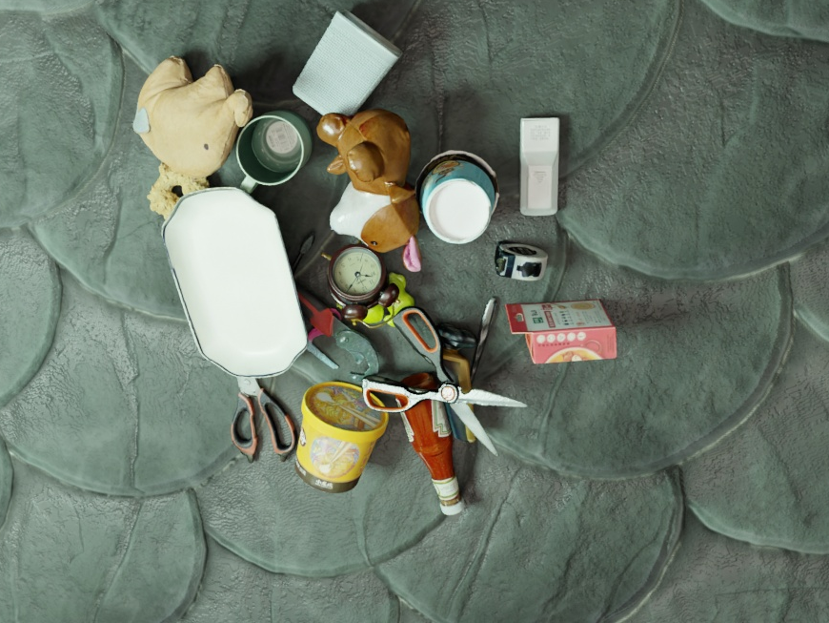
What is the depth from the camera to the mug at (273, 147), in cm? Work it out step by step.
Edge pixels: (274, 110), (274, 186)
True size across the view: about 9.5 cm
Size in the image = 186 - 110 = 76 px
Focal length: about 870 px
Depth = focal length * true size / size in the image = 870 * 9.5 / 76 = 108.8 cm
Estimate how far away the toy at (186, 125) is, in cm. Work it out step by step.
Edge pixels: (220, 64), (160, 162)
True size across the view: about 13.9 cm
Size in the image = sqrt((220 - 160)^2 + (162 - 64)^2) = 115 px
Depth = focal length * true size / size in the image = 870 * 13.9 / 115 = 105.2 cm
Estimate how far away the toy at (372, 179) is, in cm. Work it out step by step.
Edge pixels: (384, 109), (407, 269)
True size across the view: about 19.6 cm
Size in the image = sqrt((407 - 384)^2 + (269 - 109)^2) = 162 px
Depth = focal length * true size / size in the image = 870 * 19.6 / 162 = 105.3 cm
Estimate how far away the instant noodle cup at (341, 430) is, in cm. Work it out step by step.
Edge pixels: (337, 381), (337, 493)
True size across the view: about 15.3 cm
Size in the image = 493 - 381 = 112 px
Depth = focal length * true size / size in the image = 870 * 15.3 / 112 = 118.8 cm
